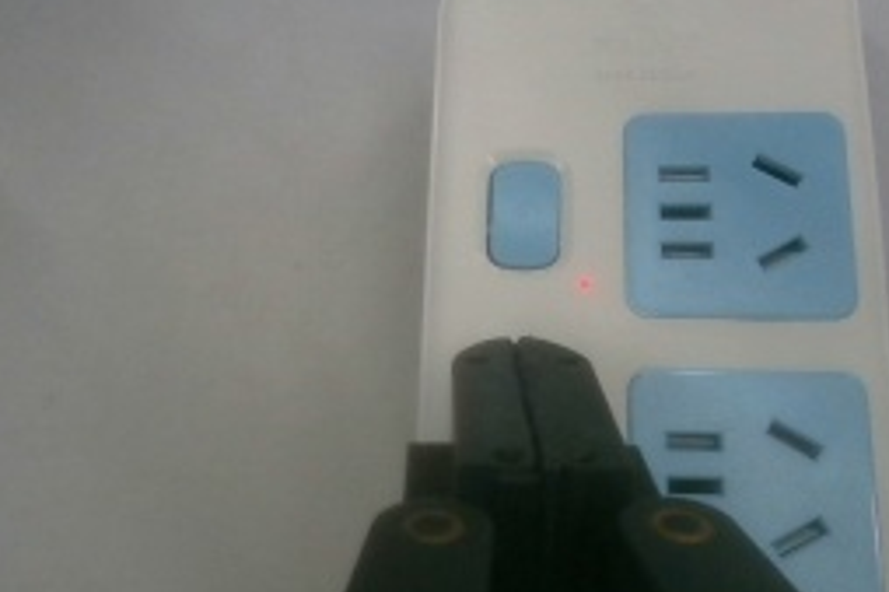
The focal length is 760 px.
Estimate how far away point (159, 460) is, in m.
0.147
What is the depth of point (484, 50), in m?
0.127
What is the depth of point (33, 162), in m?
0.162
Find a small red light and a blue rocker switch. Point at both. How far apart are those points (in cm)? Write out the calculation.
Small red light: at (586, 285), depth ~ 11.6 cm
Blue rocker switch: at (523, 211), depth ~ 12.0 cm
Offset in the image plane ~ 1.5 cm
Depth offset = 12.0 - 11.6 = 0.4 cm
Distance = sqrt(offset in the image plane**2 + depth offset**2) = sqrt(1.5**2 + 0.4**2) = 1.6 cm
